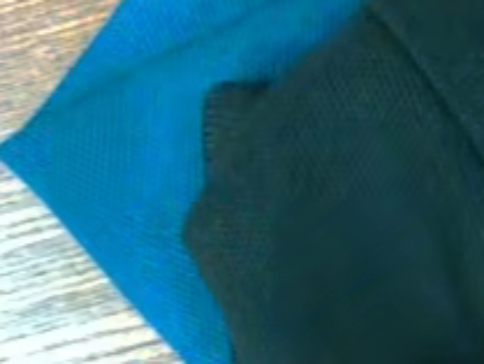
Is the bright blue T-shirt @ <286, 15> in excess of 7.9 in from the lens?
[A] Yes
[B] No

B

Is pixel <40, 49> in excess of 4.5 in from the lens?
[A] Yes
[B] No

A

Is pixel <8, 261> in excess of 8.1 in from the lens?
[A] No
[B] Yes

A

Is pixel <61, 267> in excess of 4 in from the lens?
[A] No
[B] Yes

B

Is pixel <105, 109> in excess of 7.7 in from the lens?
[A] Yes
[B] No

B

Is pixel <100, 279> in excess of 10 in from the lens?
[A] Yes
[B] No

B

